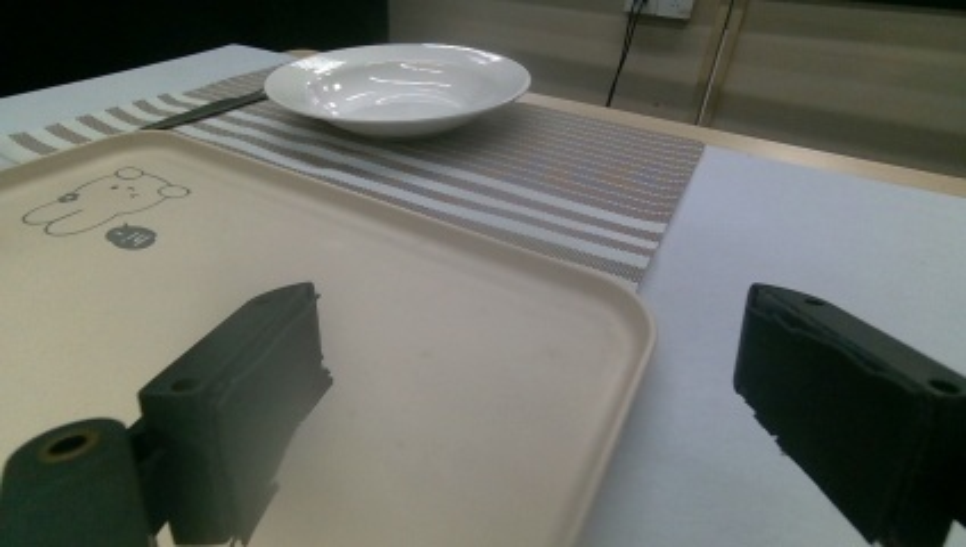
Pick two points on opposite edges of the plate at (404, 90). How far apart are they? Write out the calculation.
Physical span ≈ 19.6 cm
Opposite edges: (265, 90), (525, 90)
Apparent span = 525 - 265 = 260 px
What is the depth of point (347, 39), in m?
1.197
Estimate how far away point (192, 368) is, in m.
0.066
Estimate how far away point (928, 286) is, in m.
0.250
